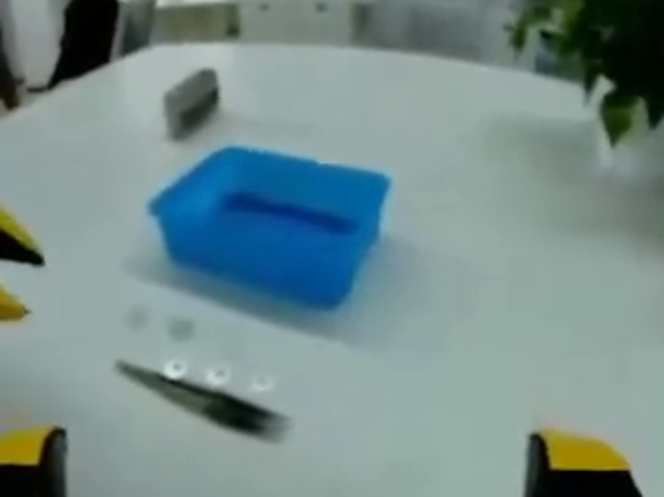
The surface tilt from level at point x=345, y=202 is 79°.
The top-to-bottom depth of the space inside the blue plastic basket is 50 millimetres.
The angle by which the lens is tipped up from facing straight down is 51°.
